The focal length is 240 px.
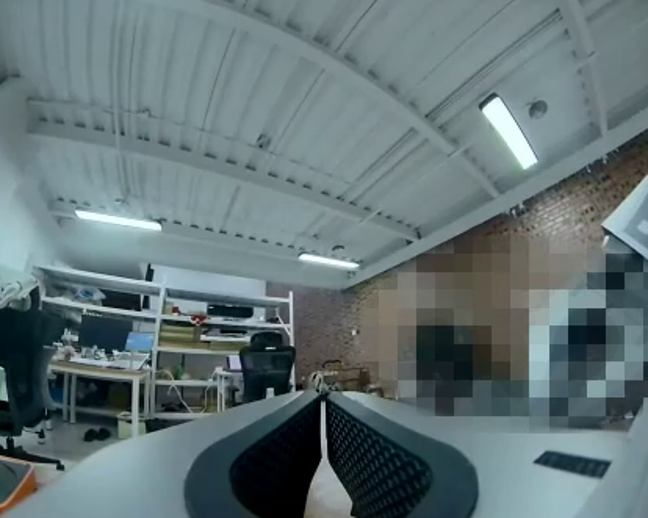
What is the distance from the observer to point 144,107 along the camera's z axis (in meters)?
1.71

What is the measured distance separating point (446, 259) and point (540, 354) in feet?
6.61

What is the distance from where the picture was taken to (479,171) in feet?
8.38

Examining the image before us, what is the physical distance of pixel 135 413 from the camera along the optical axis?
1.49 metres

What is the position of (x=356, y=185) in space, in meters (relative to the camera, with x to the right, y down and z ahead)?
(0.414, -0.964, 3.009)

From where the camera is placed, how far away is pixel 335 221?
3.69 metres

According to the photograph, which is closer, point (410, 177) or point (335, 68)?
point (335, 68)

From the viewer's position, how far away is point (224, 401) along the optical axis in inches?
95.82

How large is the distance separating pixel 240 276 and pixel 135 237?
191.7cm

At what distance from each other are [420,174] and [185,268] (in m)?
3.99

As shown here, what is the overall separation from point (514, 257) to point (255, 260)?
423.3 cm

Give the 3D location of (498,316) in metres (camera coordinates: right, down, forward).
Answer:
(2.412, 0.778, 2.759)

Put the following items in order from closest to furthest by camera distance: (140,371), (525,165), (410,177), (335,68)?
(335,68)
(140,371)
(525,165)
(410,177)

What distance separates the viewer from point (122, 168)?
2.18 metres

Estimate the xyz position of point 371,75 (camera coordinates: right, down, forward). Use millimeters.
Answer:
(393, -1555, 1715)

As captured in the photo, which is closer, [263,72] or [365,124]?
[263,72]

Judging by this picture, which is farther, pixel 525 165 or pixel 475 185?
pixel 475 185

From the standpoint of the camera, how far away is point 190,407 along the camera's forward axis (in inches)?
98.62

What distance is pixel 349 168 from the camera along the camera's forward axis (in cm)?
273.5

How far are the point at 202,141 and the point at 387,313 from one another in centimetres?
410.9

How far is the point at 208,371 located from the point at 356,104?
3.71 m

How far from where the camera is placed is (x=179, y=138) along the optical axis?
83.07 inches

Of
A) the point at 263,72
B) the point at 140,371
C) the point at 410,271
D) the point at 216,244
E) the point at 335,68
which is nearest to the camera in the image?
the point at 335,68
